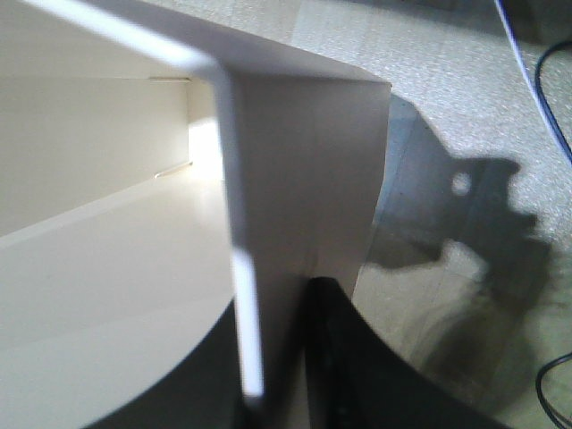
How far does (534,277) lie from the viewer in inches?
26.00

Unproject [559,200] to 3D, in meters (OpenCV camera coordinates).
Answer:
(0.390, 0.002, 0.639)

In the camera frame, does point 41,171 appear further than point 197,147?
No

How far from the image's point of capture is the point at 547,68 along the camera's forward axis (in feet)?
1.974

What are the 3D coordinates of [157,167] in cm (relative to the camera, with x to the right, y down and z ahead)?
(-15.0, -3.7, 51.7)

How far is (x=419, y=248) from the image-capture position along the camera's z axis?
28.20 inches

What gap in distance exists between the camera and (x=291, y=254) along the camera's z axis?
0.370 ft

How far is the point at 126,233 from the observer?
0.407 metres

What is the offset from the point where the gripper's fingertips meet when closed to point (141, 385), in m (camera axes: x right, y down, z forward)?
(-0.074, 0.065, 0.106)

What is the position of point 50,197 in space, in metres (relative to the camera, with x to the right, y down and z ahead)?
(-0.208, -0.002, 0.392)

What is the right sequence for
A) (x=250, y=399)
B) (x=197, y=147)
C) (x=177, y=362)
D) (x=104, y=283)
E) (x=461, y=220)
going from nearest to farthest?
1. (x=250, y=399)
2. (x=177, y=362)
3. (x=104, y=283)
4. (x=197, y=147)
5. (x=461, y=220)

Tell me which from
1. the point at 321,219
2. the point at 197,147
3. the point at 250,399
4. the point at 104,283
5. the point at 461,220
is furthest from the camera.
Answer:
the point at 461,220

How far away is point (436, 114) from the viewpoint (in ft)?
2.203

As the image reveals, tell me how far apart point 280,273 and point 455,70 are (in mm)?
639

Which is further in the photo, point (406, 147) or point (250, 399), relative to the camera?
point (406, 147)

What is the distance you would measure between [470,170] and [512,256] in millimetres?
144

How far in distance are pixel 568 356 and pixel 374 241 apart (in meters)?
0.311

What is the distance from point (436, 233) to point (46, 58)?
581mm

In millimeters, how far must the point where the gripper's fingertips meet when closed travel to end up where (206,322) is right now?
178

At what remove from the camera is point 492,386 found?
684 mm

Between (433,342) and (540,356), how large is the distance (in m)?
0.149

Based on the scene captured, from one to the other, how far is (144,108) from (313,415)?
0.429 metres

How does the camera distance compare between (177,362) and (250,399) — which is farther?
(177,362)

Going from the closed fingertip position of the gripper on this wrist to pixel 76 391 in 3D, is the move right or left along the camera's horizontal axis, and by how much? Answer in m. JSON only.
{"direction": "left", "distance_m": 0.105}

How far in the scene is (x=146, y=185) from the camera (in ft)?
1.625

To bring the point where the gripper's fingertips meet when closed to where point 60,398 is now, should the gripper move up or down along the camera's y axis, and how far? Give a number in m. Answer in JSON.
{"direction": "down", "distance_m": 0.068}

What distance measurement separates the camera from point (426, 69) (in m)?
0.670
